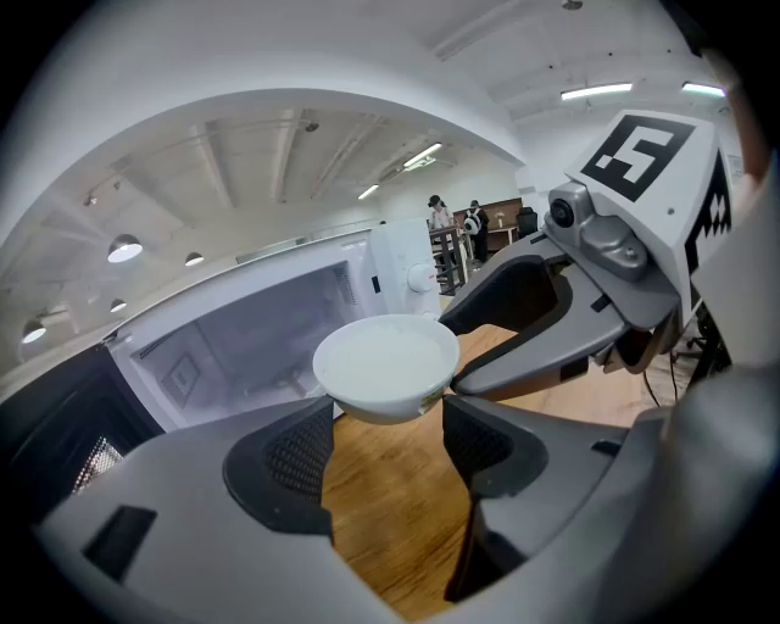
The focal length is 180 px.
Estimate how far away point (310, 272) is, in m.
0.198
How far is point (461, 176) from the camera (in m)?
3.924
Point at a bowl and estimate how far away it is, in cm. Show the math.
Pixel: (388, 363)
Edges: (313, 369), (456, 369)
Size in the image = 456 - 313 = 143 px
Real size ≈ 8.2 cm
Depth = focal length · real size / size in the image = 180 · 8.2 / 143 = 10.3 cm
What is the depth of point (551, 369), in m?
0.066
